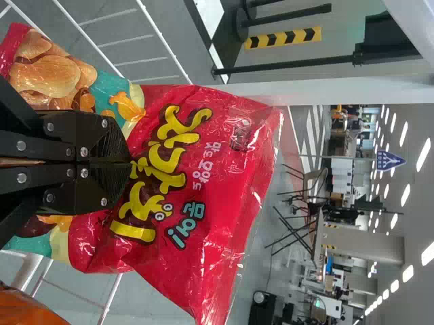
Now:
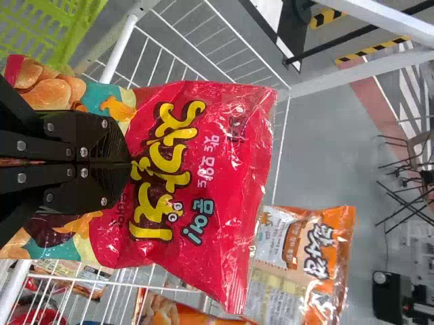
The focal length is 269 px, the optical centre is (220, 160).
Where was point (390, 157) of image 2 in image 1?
[287, 185]
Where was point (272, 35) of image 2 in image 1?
[206, 40]
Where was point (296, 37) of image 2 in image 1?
[229, 51]
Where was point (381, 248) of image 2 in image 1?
[265, 268]
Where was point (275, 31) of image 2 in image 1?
[210, 37]
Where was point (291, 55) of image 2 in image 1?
[222, 66]
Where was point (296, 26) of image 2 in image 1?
[231, 40]
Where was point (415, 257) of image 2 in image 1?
[290, 277]
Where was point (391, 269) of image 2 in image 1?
[270, 290]
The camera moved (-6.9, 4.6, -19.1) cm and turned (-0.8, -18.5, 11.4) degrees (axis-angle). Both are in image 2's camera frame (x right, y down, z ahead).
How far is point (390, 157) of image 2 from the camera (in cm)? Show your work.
Same point in image 1: (287, 185)
Lens distortion: small
Corrected for the turn = (287, 185) rotated by (0.8, 18.5, -11.4) degrees = (395, 159)
Parallax in x = 395 - 390 = 5 px, too small to triangulate
Depth by eye: about 433.2 cm
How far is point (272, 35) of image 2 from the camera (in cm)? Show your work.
Same point in image 1: (206, 40)
Lens distortion: small
Corrected for the turn = (206, 40) rotated by (0.8, 18.5, -11.4) degrees = (269, 29)
Parallax in y = 29 - 35 = -6 px, too small to triangulate
Depth by eye: about 231.3 cm
